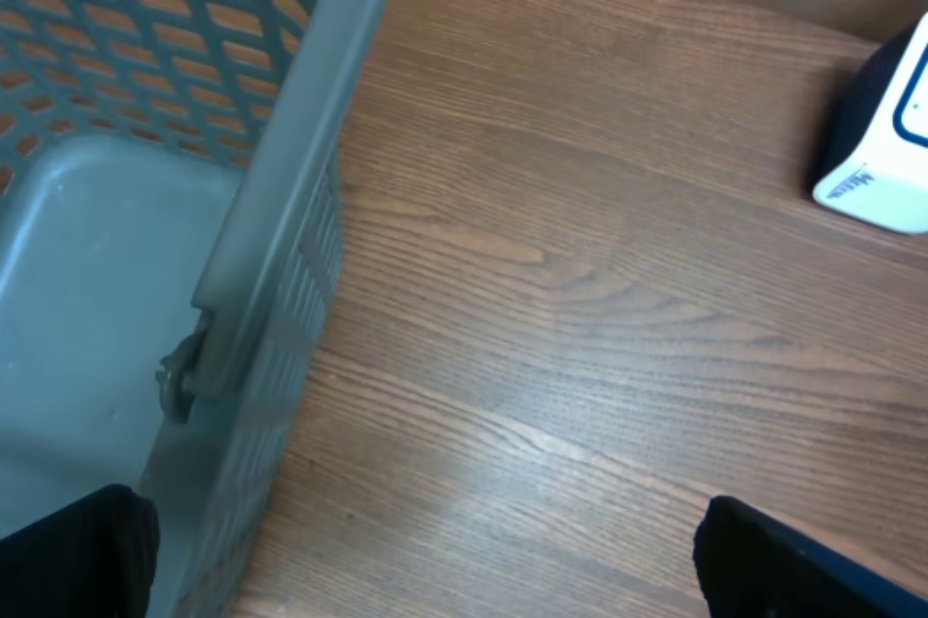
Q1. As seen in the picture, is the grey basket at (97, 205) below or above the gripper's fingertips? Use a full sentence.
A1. The grey basket at (97, 205) appears above the gripper's fingertips in the picture.

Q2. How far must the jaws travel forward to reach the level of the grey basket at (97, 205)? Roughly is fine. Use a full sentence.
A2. Only counting the approach direction, the grey basket at (97, 205) is forward of the fingertip plane by 0.32 meters.

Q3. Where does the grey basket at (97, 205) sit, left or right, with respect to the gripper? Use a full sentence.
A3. Relative to my fingers, the grey basket at (97, 205) is on my left.

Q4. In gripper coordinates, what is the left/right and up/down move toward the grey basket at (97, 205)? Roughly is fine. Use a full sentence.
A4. Aligning the claw with the grey basket at (97, 205) in gripper coordinates takes 0.23 meters left and 0.03 meters down.

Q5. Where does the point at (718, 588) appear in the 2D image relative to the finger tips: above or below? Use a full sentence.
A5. In the 2D image, the point at (718, 588) is below the finger tips.

